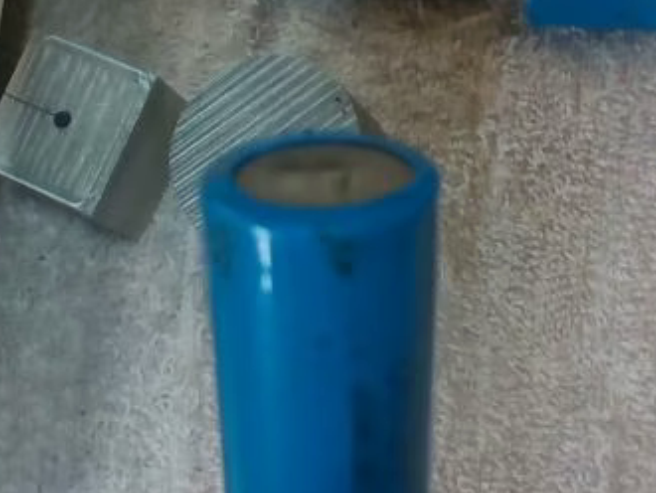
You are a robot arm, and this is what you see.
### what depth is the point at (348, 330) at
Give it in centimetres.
7.4

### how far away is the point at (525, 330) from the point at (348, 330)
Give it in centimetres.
22.1

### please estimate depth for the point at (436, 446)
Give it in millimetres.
291

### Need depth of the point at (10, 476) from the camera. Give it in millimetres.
325

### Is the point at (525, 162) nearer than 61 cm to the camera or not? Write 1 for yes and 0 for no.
1

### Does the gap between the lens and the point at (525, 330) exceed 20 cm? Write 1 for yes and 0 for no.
1

